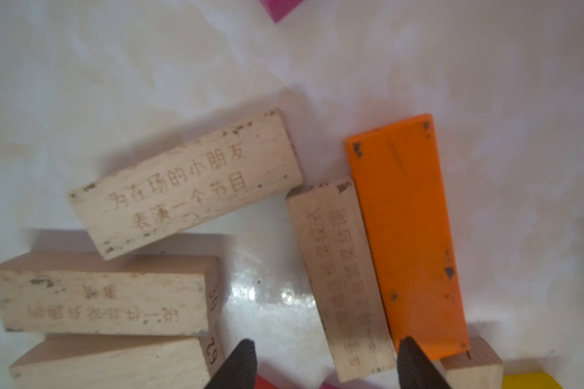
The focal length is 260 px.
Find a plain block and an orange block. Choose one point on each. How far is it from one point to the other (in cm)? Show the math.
Plain block: at (337, 269), depth ~ 9.7 cm
Orange block: at (406, 233), depth ~ 9.4 cm
Difference in the image plane ~ 2.8 cm
Depth difference = 9.7 - 9.4 = 0.3 cm
Distance = sqrt(difference in the image plane**2 + depth difference**2) = sqrt(2.8**2 + 0.3**2) = 2.8 cm
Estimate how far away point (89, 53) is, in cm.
9.0
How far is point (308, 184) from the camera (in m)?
0.103
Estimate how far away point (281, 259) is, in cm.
11.0
